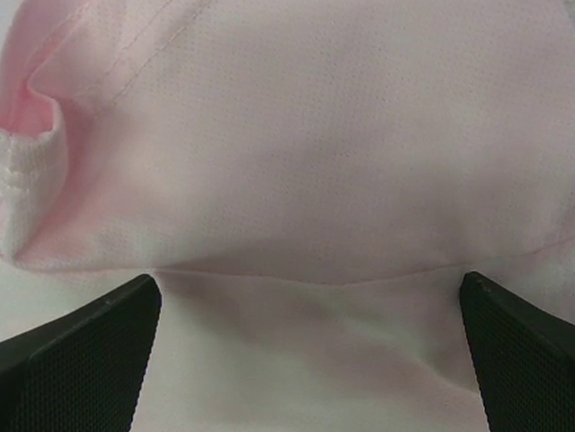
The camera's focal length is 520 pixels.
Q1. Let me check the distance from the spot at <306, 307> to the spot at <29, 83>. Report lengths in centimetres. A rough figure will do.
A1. 10

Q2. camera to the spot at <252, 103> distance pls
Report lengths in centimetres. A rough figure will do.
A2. 14

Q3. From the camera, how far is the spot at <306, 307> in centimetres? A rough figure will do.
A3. 16

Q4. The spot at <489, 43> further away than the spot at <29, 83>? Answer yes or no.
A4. No.

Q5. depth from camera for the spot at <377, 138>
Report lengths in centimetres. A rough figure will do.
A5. 13

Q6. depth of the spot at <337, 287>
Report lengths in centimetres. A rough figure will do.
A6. 15

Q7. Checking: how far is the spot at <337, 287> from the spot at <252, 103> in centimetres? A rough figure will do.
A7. 6

